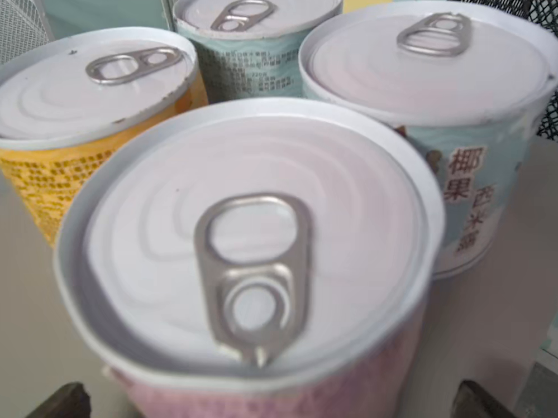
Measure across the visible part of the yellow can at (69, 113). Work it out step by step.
Physical size ~ 7.6 cm
Opposite edges: (3, 174), (161, 30)
Size in pixels = sqrt((161 - 3)**2 + (174 - 30)**2) = 214 px
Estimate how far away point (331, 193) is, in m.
0.08
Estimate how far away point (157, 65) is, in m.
0.13
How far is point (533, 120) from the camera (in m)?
0.10
